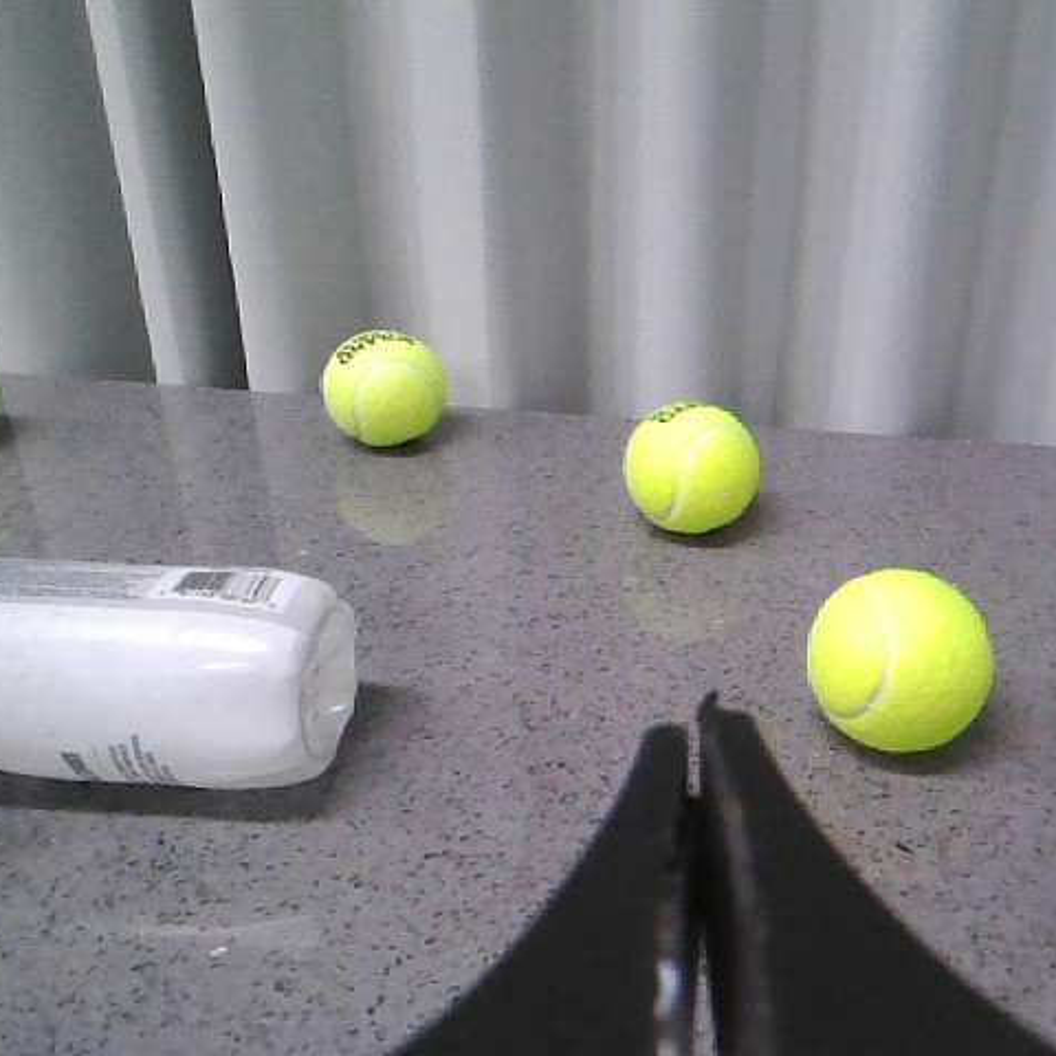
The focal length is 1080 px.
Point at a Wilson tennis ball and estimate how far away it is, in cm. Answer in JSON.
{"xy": [691, 456], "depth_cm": 52.2}
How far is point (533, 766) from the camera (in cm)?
39.1
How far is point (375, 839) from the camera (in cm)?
35.6
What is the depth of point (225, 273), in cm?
70.7
